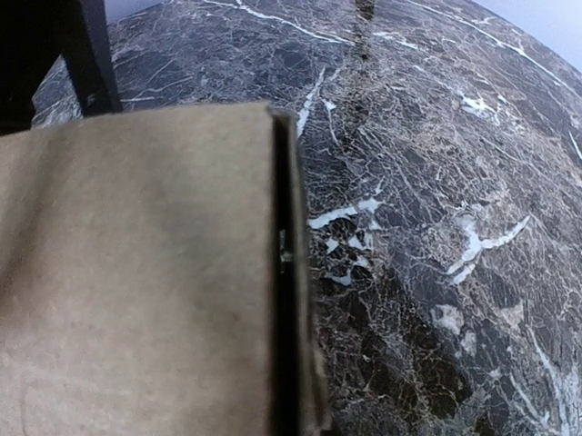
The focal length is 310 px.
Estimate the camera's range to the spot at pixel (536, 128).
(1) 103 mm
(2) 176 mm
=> 2
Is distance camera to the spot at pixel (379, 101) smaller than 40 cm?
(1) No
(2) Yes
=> 2
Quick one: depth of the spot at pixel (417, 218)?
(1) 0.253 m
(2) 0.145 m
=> 2
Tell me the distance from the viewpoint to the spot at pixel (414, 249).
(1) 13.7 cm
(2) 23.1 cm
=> 1
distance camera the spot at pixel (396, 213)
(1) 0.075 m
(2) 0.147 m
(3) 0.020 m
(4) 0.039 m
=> 2
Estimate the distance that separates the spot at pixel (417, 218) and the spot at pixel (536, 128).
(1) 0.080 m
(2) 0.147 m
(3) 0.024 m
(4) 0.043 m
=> 2
